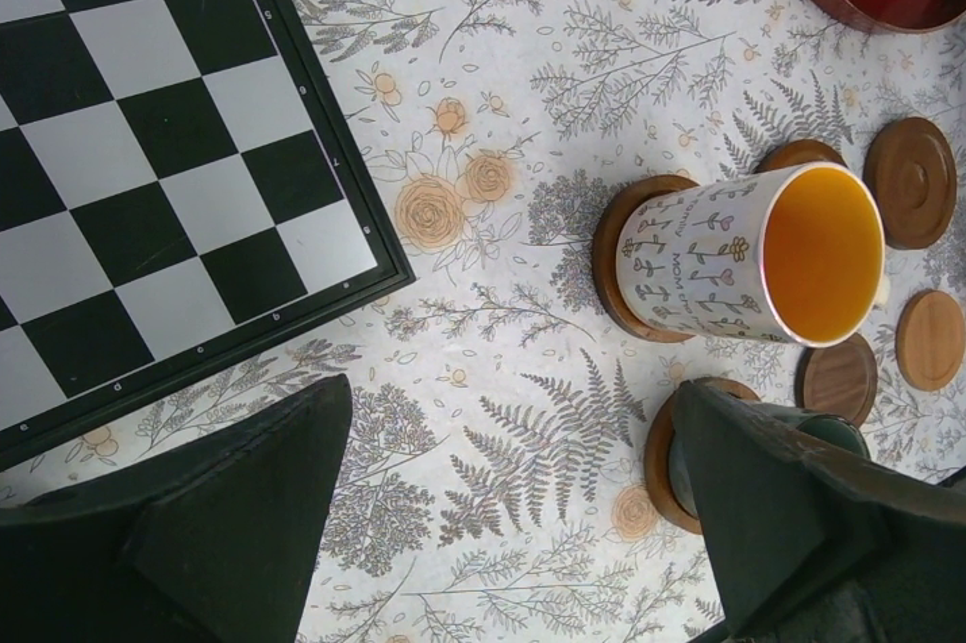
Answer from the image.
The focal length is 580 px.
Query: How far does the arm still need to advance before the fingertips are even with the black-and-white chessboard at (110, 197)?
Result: Approx. 11.5 cm
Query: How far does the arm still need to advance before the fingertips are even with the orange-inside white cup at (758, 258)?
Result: Approx. 10.4 cm
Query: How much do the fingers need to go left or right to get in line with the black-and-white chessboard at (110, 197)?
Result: Left: 17.2 cm
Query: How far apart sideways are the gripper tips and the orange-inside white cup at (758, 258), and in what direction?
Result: Right: 10.5 cm
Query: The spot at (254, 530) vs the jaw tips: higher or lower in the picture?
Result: Lower
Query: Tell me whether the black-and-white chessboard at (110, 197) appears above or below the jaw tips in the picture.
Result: Above
